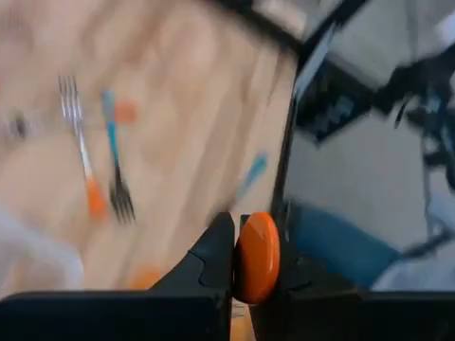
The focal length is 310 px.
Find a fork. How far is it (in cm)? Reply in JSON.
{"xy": [67, 84], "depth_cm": 45.1}
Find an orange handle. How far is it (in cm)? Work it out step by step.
Position in the image: (93, 188)
Endpoints: (92, 178), (98, 217)
Size in the image = √((98 − 92)² + (217 − 178)²) = 39 px
Physical size ≈ 5.3 cm
Depth = focal length × physical size ÷ size in the image = 310 × 5.3 ÷ 39 = 42.1 cm
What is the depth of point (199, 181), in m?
0.481
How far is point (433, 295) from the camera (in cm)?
3.5
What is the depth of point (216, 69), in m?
0.602
